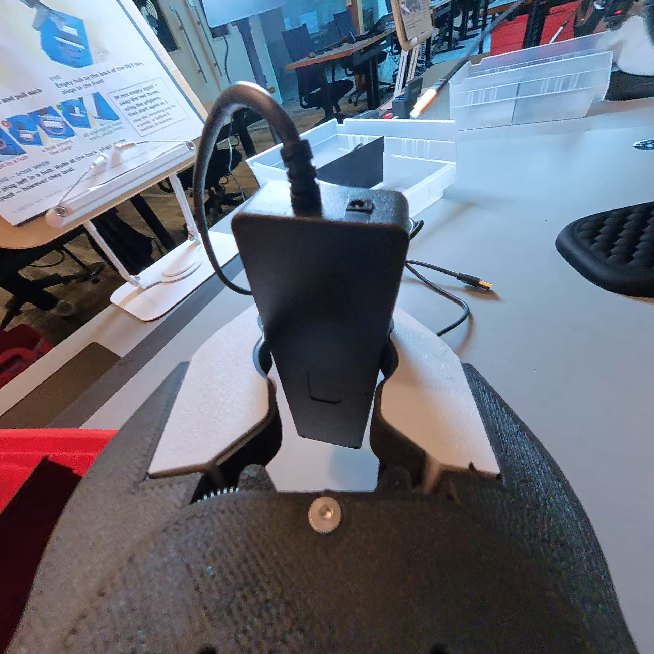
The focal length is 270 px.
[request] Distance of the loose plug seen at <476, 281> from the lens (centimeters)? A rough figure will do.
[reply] 30 cm
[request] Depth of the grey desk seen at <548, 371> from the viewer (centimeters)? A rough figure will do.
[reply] 23 cm
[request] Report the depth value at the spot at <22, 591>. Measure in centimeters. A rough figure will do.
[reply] 18 cm
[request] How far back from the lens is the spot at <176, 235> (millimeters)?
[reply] 2455 mm
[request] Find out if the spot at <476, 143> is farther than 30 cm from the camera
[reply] Yes
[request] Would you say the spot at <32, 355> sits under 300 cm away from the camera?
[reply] Yes
